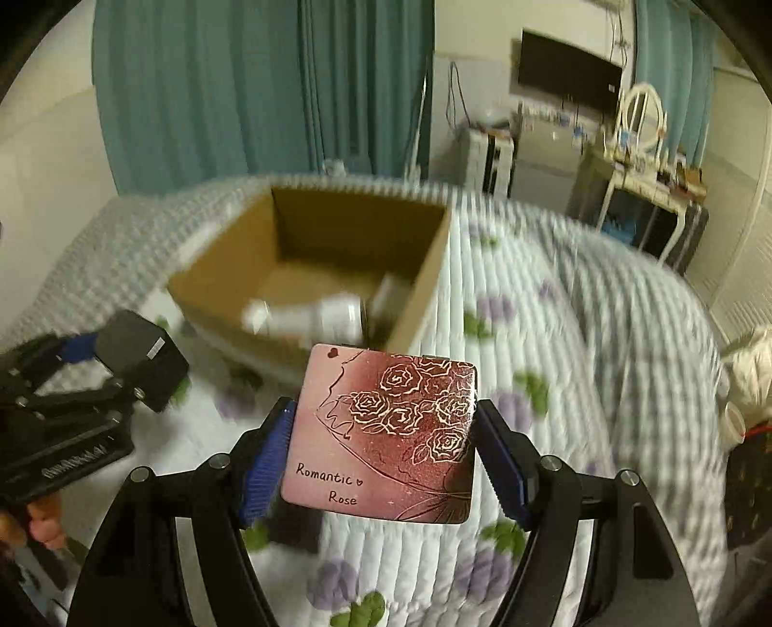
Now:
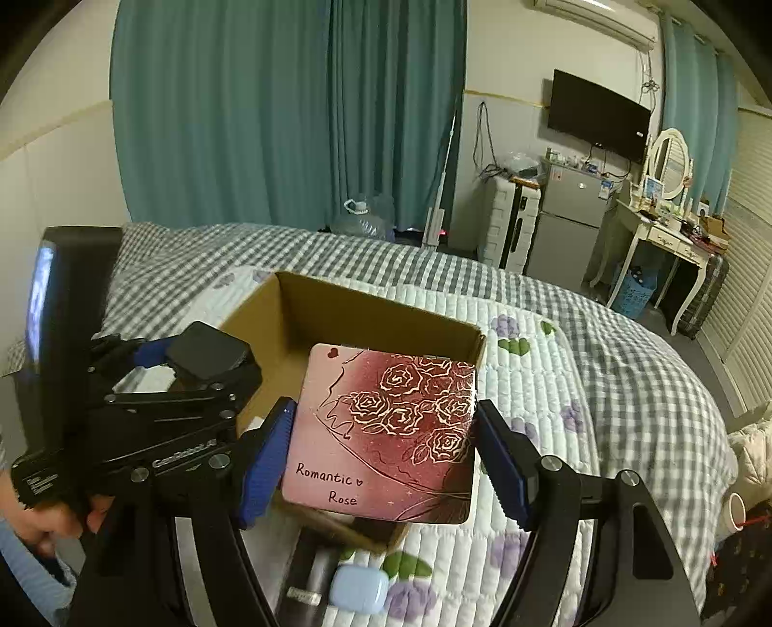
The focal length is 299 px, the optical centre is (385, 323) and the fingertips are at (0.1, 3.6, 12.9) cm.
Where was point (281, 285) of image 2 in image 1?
[274, 197]
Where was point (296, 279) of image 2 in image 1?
[289, 193]
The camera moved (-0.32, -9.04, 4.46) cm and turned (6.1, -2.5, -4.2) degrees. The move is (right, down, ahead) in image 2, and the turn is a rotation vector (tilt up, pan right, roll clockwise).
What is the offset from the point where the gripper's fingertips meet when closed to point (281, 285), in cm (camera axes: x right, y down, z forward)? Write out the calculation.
Match in image 1: (274, 197)
Lens distortion: too large to triangulate
Depth by eye: about 30.0 cm
Right of the camera: about -11.0 cm
Down from the camera: about -4.1 cm
From the fingertips = (right, down, depth) - fingertips = (-11.0, -4.1, 30.0) - (0.1, 3.6, 12.9) = (-11.1, -7.7, 17.1) cm
Between the fingers? no
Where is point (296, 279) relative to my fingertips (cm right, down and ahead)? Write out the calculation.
Match in image 1: (289, 193)
Lens distortion: too large to triangulate
Depth by eye: about 28.6 cm
Right of the camera: about -8.8 cm
Down from the camera: about -4.4 cm
From the fingertips = (right, down, depth) - fingertips = (-8.8, -4.4, 28.6) - (0.1, 3.6, 12.9) = (-8.9, -8.0, 15.7) cm
Between the fingers? no
